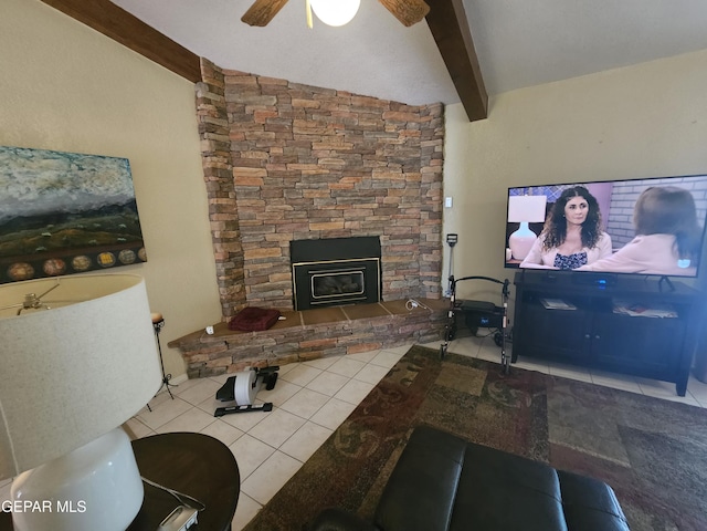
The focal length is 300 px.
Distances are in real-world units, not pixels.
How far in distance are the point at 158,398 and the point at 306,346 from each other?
130 centimetres

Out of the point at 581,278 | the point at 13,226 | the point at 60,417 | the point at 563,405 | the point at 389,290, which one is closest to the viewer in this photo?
the point at 60,417

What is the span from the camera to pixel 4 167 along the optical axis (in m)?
1.72

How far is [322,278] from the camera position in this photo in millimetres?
3436

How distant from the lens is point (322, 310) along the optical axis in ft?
11.0

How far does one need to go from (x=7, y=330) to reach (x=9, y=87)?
7.47 ft

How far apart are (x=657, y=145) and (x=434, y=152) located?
188 centimetres

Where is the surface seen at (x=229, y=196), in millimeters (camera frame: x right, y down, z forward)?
(-1221, -678, 2926)

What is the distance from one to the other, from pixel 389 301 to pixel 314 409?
1.65 m

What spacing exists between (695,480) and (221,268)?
3.60 metres

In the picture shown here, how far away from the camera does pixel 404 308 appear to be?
334cm

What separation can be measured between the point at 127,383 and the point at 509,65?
3.34 meters

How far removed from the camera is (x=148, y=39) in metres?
2.28

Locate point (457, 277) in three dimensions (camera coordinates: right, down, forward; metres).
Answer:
(1.25, 0.14, 3.56)

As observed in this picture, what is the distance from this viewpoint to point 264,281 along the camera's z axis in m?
3.22

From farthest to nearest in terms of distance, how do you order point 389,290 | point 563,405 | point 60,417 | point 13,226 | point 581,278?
point 389,290 → point 581,278 → point 563,405 → point 13,226 → point 60,417

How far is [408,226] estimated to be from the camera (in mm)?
3539

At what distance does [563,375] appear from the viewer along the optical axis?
2602 mm

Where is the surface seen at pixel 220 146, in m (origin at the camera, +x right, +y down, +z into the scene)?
(-1.26, -1.13, 2.83)

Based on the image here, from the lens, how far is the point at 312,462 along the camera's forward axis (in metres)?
1.79

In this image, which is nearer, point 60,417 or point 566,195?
point 60,417
